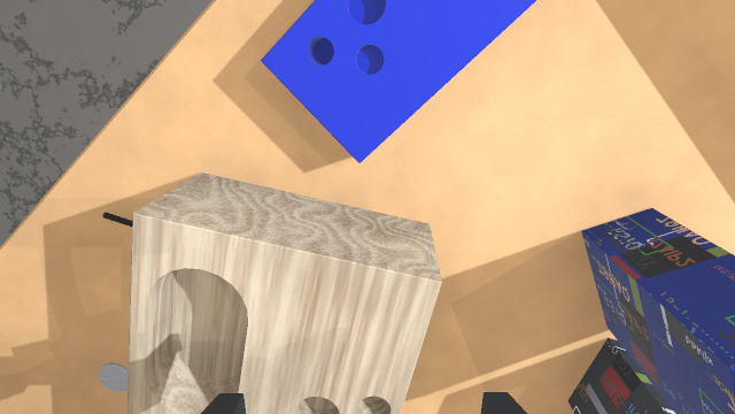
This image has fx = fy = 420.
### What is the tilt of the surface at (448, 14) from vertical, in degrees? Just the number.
90

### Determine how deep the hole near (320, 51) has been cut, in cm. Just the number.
1.4

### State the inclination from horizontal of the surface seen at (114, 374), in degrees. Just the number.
0

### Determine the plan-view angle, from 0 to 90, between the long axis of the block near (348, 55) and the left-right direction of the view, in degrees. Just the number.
43

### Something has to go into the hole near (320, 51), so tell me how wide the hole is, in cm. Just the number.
1.3

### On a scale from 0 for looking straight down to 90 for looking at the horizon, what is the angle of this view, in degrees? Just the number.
20

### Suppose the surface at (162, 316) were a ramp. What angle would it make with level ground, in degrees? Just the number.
90

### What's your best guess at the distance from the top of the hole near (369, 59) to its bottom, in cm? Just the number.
0.6

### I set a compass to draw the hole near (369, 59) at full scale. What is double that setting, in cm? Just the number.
1.4

